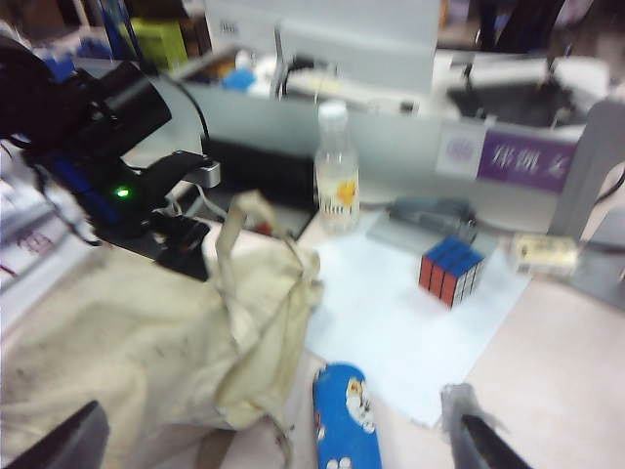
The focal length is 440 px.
Question: Work out how far the surface at x=605, y=214 is from the camera's viewpoint. Report lengths in cm. Roughly is fine.
Answer: about 71 centimeters

Question: Verify: the surface at x=563, y=120 has smaller depth from the camera than the surface at x=466, y=246.
Answer: no

Question: Please report the distance between the lens and the surface at x=342, y=284. Report lengths in cm. Roughly is fine.
Answer: about 64 centimeters

Question: ok so the surface at x=266, y=39 and the surface at x=477, y=296, which one is further away from the camera in this shot
Answer: the surface at x=266, y=39

Question: distance from camera to the surface at x=311, y=111 in cm? Roughly is fine.
Answer: about 72 centimeters

Question: Measure the straight-line distance from the surface at x=563, y=120 to the surface at x=605, y=214. Report lengths in cm. Roughly is fine.
Answer: about 20 centimeters

